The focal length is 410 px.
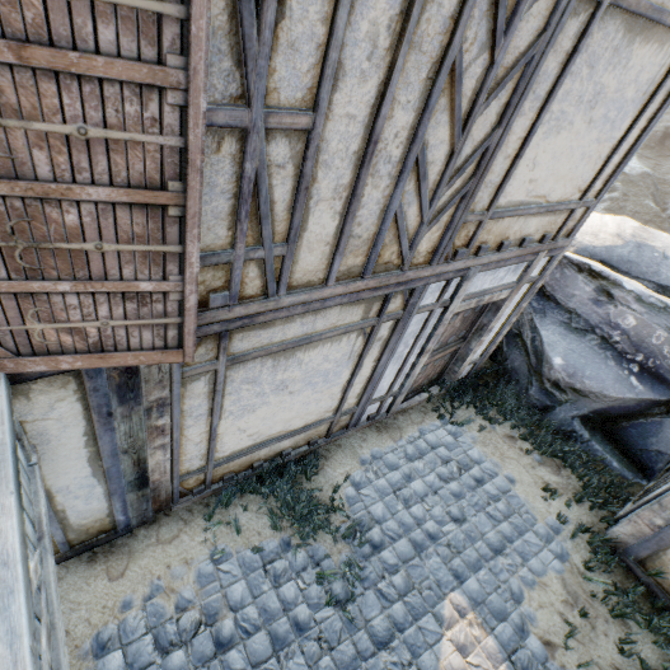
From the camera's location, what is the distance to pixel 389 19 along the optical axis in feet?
7.21

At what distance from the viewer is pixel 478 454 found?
663cm

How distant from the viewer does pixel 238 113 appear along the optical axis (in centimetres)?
206

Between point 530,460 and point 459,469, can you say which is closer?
point 459,469

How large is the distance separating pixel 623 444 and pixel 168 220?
26.5 feet

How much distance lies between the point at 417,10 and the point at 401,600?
5.47m

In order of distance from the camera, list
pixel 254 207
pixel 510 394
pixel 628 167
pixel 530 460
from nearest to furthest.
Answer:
pixel 254 207 → pixel 530 460 → pixel 510 394 → pixel 628 167

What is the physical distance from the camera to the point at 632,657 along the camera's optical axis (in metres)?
5.12

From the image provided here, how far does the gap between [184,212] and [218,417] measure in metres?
2.55

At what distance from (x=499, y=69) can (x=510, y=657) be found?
5.74 m

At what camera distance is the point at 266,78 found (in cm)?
200

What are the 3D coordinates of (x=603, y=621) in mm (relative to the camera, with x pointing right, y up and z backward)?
(3203, -3427, -5326)

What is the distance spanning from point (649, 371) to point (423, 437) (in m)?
3.67

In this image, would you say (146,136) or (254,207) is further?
(254,207)

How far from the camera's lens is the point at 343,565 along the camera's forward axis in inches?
192

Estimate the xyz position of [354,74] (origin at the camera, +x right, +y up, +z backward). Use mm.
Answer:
(105, 1514, -2300)

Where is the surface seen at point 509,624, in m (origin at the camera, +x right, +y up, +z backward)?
(1.97, -3.30, -4.98)

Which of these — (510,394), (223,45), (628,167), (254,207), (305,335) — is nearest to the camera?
(223,45)

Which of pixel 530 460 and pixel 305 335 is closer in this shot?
pixel 305 335

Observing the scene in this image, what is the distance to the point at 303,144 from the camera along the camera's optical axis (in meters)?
2.43

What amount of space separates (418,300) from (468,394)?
3.37 m

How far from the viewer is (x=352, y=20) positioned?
82.2 inches

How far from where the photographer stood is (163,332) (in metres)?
2.32
